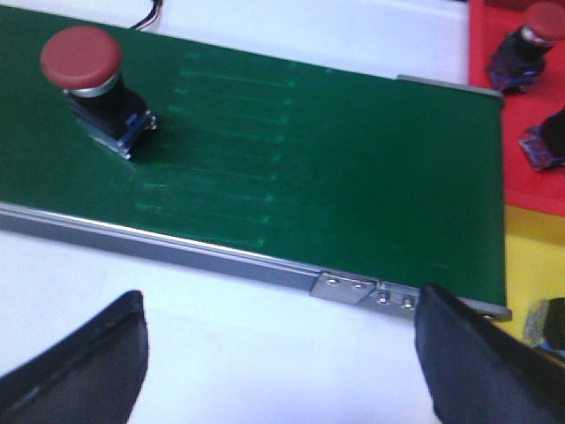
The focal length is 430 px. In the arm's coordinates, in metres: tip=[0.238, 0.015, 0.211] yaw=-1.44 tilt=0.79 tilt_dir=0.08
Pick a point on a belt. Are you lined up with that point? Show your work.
Belt: pixel (335, 169)
Going straight down, the gripper lands at: (277, 371)
Offset right in the picture ≈ 0.039 m
Offset up in the picture ≈ 0.117 m
Picture right, in the arm's axes = (cos(yaw), sin(yaw)) = (cos(-1.44), sin(-1.44)) = (0.130, -0.991)
Picture up, in the arm's axes = (-sin(yaw), cos(yaw)) = (0.991, 0.130)
Move = offset right * picture right + offset up * picture up = 0.039 * (0.130, -0.991) + 0.117 * (0.991, 0.130) = (0.121, -0.023) m
Target = tip + move = (0.238, 0.015) + (0.121, -0.023) = (0.359, -0.008) m
Distance to move = sqrt(0.121^2 + (-0.023)^2) = 0.123 m
Lined up (within 0.02 m)? 0.123 >= 0.02, so no
